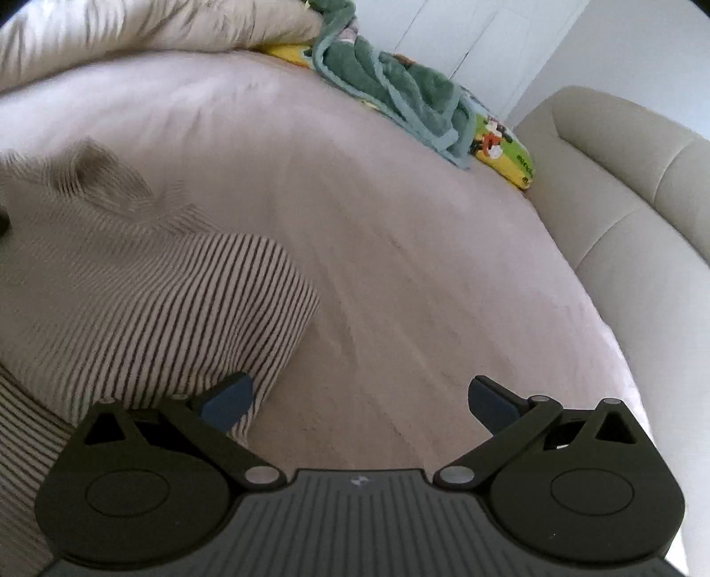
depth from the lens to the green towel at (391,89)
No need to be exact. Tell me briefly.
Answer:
Roughly 0.68 m from the viewpoint.
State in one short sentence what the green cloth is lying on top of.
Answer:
The green cloth is lying on a yellow cartoon-print item on the bed.
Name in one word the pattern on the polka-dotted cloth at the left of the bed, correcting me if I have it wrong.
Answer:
Striped
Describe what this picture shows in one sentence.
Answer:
A black gripper is held over a bed with a pale pinkish sheet, a striped cloth on the left, and a green cloth and a yellow cartoon-print item near a padded beige headboard.
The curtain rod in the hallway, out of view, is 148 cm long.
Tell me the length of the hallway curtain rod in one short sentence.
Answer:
The hallway curtain rod is 148 cm long.
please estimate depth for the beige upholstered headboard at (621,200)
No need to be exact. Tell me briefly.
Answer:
The beige upholstered headboard at (621,200) sits about 0.59 m away.
